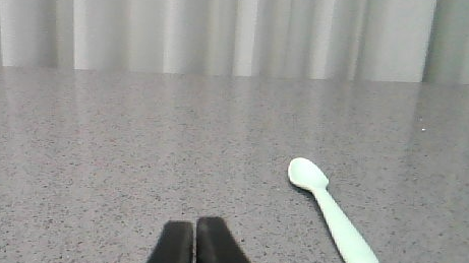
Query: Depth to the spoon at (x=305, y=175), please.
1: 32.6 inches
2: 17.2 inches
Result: 2
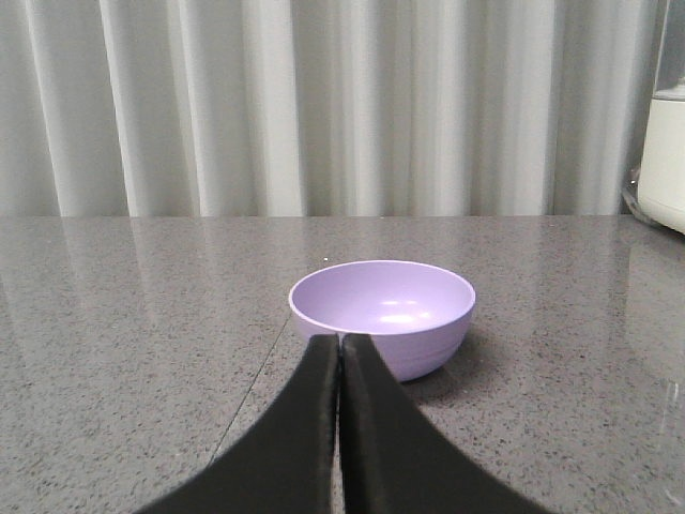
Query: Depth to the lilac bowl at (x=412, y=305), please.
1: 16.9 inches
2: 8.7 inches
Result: 1
